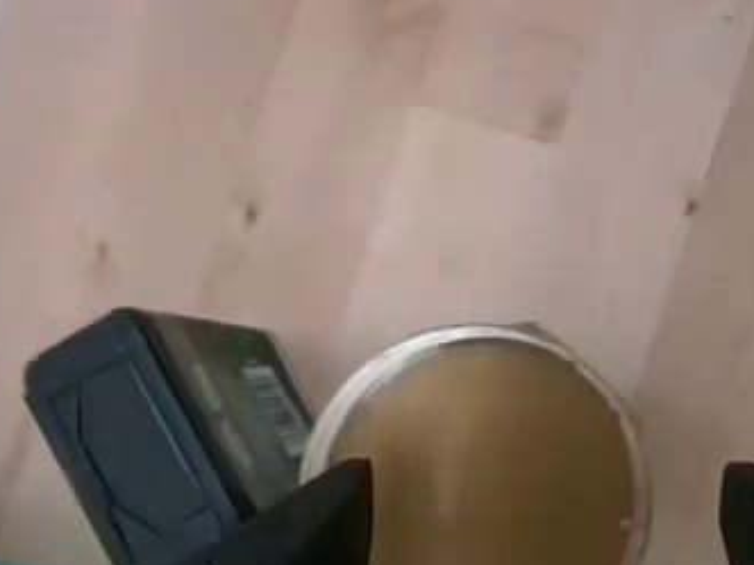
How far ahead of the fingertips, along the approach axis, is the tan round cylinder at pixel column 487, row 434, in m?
about 0.013 m
